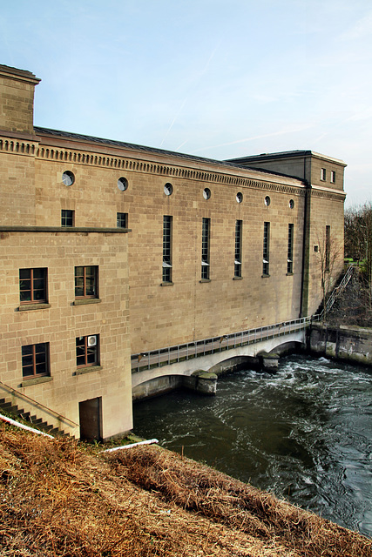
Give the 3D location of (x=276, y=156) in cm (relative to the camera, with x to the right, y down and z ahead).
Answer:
(770, -1040, 3931)

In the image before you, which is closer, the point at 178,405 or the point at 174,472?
the point at 174,472

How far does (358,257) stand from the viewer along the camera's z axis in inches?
2116

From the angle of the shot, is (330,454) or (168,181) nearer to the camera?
(330,454)

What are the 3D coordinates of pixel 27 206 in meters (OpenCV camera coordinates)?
(-6.34, -2.87, 18.50)

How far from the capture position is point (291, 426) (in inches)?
856

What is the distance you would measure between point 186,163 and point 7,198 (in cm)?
1115

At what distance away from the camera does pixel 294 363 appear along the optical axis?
109ft

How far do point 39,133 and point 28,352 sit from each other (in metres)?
9.34

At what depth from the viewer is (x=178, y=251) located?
26.0m

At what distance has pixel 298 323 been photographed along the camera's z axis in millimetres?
36188

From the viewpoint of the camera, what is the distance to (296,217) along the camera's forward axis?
119 feet

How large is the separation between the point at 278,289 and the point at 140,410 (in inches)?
636

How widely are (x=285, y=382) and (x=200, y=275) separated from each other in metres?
8.42

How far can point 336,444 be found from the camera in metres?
20.0

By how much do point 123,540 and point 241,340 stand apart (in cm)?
2183

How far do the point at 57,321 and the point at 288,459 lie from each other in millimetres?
10568

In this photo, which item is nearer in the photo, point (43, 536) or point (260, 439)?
point (43, 536)

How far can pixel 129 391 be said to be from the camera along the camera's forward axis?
17.8 m

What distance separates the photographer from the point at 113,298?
1734 cm

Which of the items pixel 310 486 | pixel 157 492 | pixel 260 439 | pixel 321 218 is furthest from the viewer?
pixel 321 218

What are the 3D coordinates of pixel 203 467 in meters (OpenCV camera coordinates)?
(0.49, 5.29, 12.91)

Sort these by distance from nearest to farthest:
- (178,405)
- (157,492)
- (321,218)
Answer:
1. (157,492)
2. (178,405)
3. (321,218)
